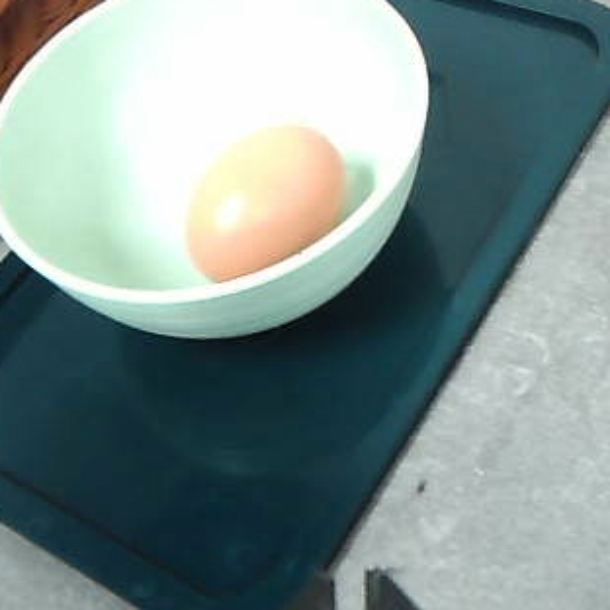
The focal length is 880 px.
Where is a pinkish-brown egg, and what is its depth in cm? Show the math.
Pixel: (266, 198)
Endpoints: (187, 236), (342, 159)
Size in the image = sqrt((342 - 187)^2 + (236 - 159)^2) = 173 px
Physical size ≈ 5.4 cm
Distance = focal length * physical size / size in the image = 880 * 5.4 / 173 = 27.5 cm
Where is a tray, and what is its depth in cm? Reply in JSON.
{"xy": [235, 491], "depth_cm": 26.4}
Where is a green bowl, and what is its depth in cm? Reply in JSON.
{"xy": [118, 141], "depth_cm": 30.0}
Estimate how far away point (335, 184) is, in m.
0.27
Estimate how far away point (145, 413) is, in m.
0.28
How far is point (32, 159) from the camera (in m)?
0.27
